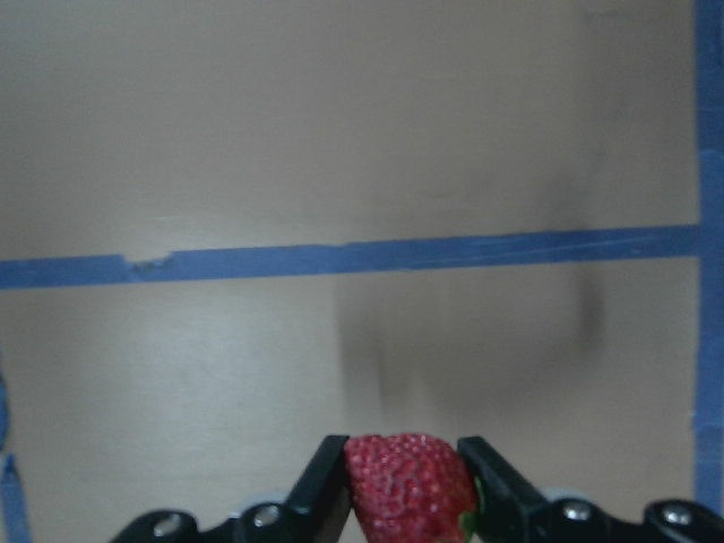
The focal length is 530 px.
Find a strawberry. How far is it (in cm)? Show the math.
Location: (411, 483)
Endpoints: (351, 488), (473, 488)
Span in the image = 473 - 351 = 122 px
Real span ≈ 3.0 cm
Distance from the camera = focal length · real span / span in the image = 530 · 3.0 / 122 = 13.0 cm
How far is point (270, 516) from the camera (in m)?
0.110
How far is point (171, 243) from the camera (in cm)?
17.3
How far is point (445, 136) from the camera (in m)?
0.163
